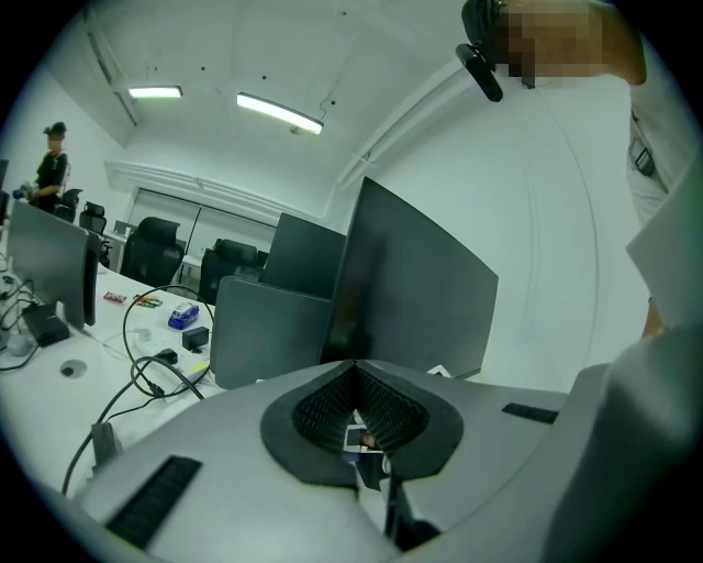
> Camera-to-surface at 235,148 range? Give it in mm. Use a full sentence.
The estimated depth of the surface at 235,148 from the camera is 2246mm.
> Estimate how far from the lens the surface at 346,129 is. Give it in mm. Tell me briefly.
The camera is separated from the surface at 346,129 by 2045mm.
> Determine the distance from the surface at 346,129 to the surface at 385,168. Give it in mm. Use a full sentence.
The surface at 385,168 lies at a distance from the surface at 346,129 of about 879mm.
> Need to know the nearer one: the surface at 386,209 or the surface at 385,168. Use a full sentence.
Depth-wise, of the surface at 386,209 and the surface at 385,168, the nearer is the surface at 386,209.
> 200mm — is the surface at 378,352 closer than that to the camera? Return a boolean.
False
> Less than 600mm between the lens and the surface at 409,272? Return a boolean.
True
